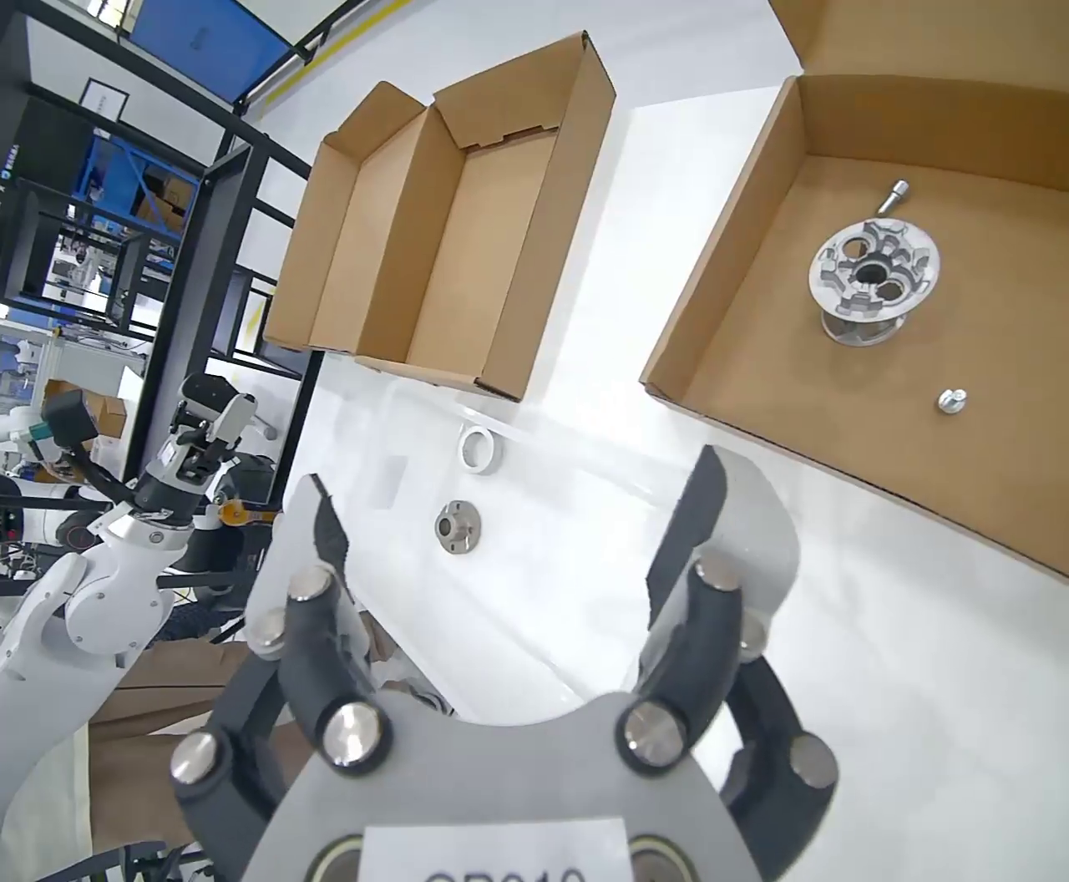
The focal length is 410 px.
the location of the metal spool-like wheel at (874, 274) relative to the bolt at (892, 195), in camera left/right, up/down, forward/back: 48 mm left, 67 mm down and 32 mm back
Carrying the metal spool-like wheel to the metal flanged hub means a horizontal move to the left in the frame.
Pushing the metal flanged hub to the small screw moves it, in depth from the camera, closer
The horizontal direction the small screw must move in the image to reach the metal flanged hub is left.
Considering only the image's vertical axis, the way the bolt lies from the small screw is up.
